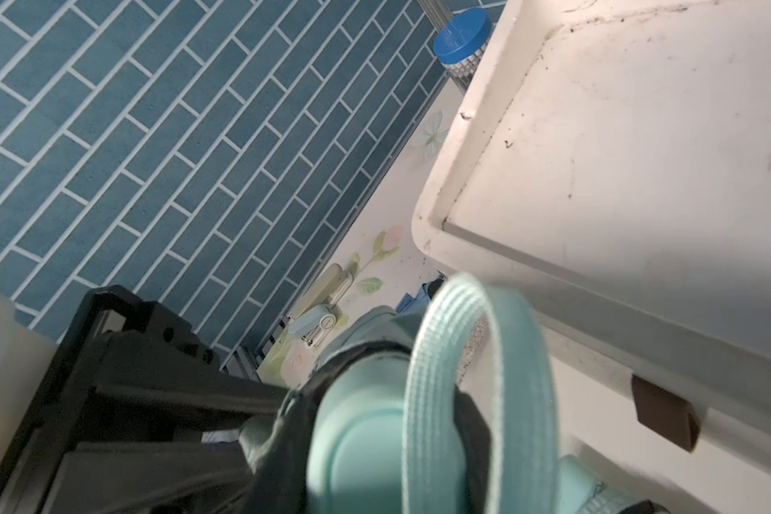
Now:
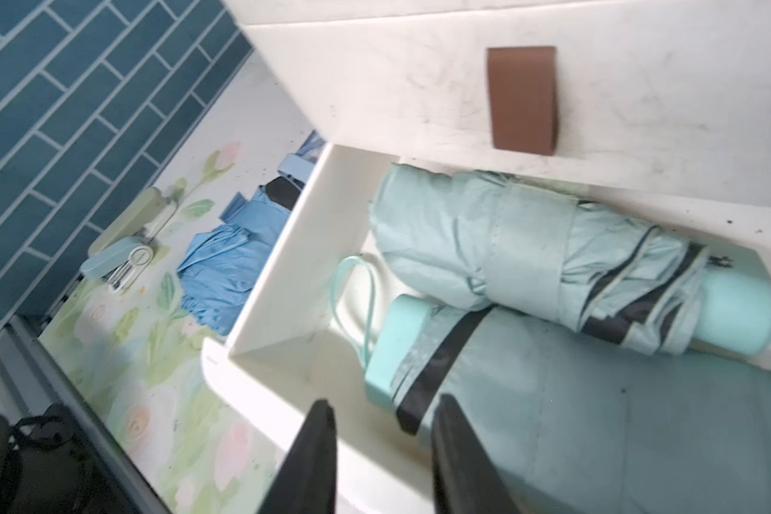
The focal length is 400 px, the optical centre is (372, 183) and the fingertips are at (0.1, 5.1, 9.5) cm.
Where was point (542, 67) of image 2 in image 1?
[679, 407]
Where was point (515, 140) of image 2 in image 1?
[659, 428]
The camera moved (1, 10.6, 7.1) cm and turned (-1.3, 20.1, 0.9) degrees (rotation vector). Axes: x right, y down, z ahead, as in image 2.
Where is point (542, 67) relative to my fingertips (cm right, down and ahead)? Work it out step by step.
Same point in image 1: (679, 407)
Lens distortion: small, but non-square pixels can throw off triangulation
Depth ≈ 11.4 cm
Right of the camera ≈ 4.8 cm
Down from the camera ≈ -3.1 cm
Offset = (right, down, depth) − fingertips = (4.8, -3.1, 11.4) − (0.1, 5.1, 9.5) = (4.7, -8.2, 1.9) cm
If I closed now, would that point be between the fingertips? no
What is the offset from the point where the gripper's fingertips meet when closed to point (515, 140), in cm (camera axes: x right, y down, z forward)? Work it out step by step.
Same point in image 1: (659, 428)
Lens distortion: small, but non-square pixels can throw off triangulation
Depth ≈ 13.5 cm
Right of the camera = (x − centre x) × depth ÷ focal length = (515 − 372) × 13.5 ÷ 400 = 4.8 cm
Down from the camera = (y − centre y) × depth ÷ focal length = (140 − 183) × 13.5 ÷ 400 = -1.5 cm
Offset = (right, down, depth) − fingertips = (4.8, -1.5, 13.5) − (0.1, 5.1, 9.5) = (4.7, -6.6, 4.0) cm
If I closed now, would that point be between the fingertips? no
